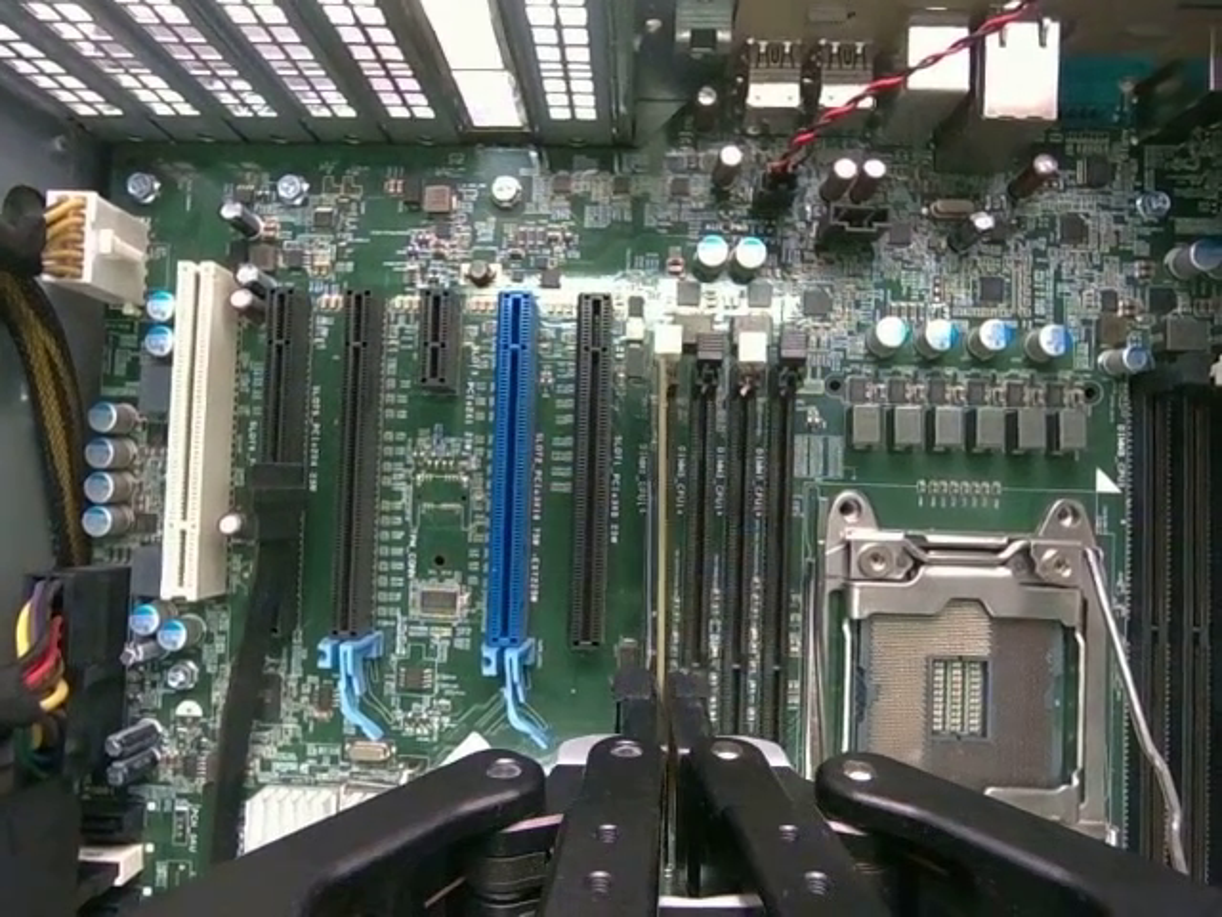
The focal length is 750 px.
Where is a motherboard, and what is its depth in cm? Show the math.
Pixel: (506, 428)
Edge pixels: (94, 521), (1127, 481)
Size in pixels = √((1127 − 94)² + (521 − 481)²) = 1034 px
Actual size ≈ 26.9 cm
Distance = focal length × actual size ÷ size in pixels = 750 × 26.9 ÷ 1034 = 19.5 cm
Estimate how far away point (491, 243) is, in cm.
20.2
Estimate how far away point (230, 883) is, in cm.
7.5
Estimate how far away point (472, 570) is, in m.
0.20
